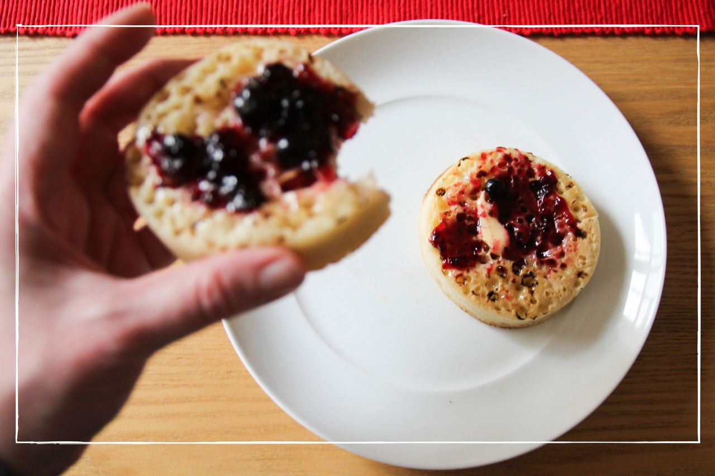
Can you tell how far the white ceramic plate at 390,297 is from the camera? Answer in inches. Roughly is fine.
16 inches
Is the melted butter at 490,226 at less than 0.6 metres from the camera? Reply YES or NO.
YES
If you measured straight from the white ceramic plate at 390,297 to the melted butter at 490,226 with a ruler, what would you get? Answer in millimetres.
71 millimetres
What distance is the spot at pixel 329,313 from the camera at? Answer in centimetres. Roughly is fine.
40 centimetres
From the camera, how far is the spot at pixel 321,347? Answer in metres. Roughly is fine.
0.40 metres
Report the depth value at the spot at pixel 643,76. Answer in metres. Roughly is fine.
0.42 metres
